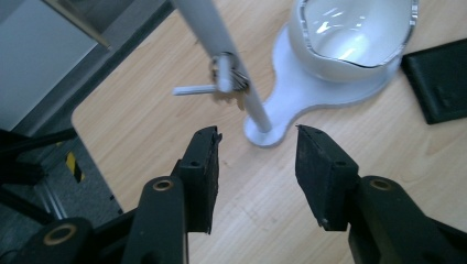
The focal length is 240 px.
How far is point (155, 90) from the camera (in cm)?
41.7
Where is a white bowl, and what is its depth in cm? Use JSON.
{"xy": [349, 34], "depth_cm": 32.6}
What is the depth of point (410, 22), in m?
0.255
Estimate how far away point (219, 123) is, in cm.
36.3
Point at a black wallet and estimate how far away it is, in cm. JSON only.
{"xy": [435, 65], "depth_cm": 28.7}
